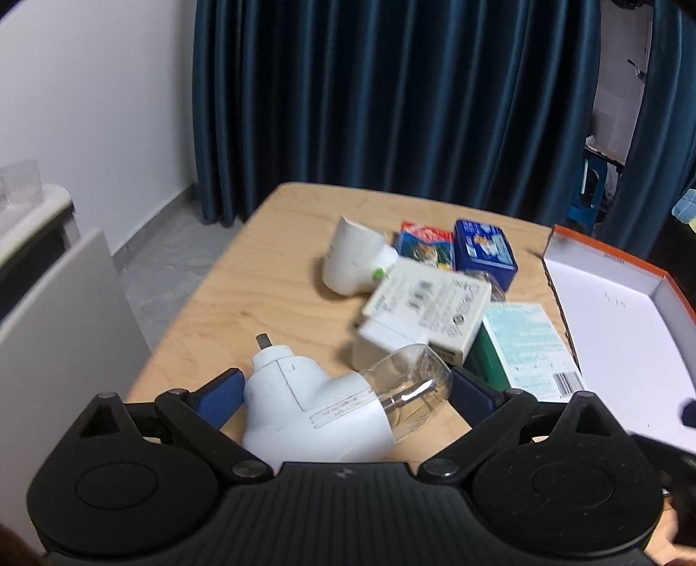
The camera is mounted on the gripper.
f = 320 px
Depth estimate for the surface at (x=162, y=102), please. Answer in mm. 847 millimetres
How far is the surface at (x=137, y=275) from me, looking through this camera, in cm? 86.4 centimetres
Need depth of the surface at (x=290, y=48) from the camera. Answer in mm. 717 millimetres
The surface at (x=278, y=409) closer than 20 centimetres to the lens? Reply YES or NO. YES
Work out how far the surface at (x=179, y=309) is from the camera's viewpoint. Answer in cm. 77.3 centimetres
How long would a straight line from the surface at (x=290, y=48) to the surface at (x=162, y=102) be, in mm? 503 millimetres
